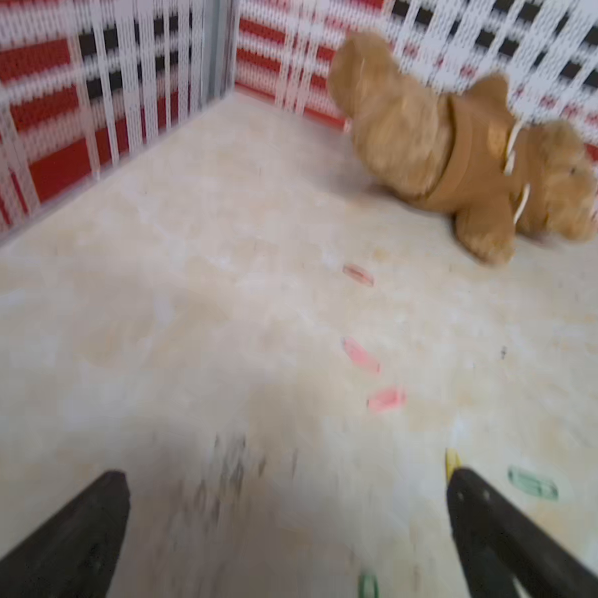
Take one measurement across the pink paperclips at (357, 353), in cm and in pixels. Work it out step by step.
True size ≈ 3.0 cm
Edge pixels: (343, 341), (378, 372)
Size in pixels = sqrt((378 - 343)^2 + (372 - 341)^2) = 47 px
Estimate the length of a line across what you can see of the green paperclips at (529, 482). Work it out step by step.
True size ≈ 3.2 cm
Edge pixels: (506, 474), (559, 494)
Size in pixels = sqrt((559 - 506)^2 + (494 - 474)^2) = 57 px
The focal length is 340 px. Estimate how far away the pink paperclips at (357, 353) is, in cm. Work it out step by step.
Distance from the camera = focal length * true size / size in pixels = 340 * 3.0 / 47 = 21.7 cm
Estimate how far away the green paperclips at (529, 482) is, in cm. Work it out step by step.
Distance from the camera = focal length * true size / size in pixels = 340 * 3.2 / 57 = 19.1 cm
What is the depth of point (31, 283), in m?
0.21
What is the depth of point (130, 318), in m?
0.21
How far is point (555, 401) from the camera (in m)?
0.24
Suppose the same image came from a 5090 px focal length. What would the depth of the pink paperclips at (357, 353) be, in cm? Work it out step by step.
Distance from the camera = focal length * true size / size in pixels = 5090 * 3.0 / 47 = 324.9 cm
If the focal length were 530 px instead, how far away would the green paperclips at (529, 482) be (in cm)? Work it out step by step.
Distance from the camera = focal length * true size / size in pixels = 530 * 3.2 / 57 = 29.8 cm
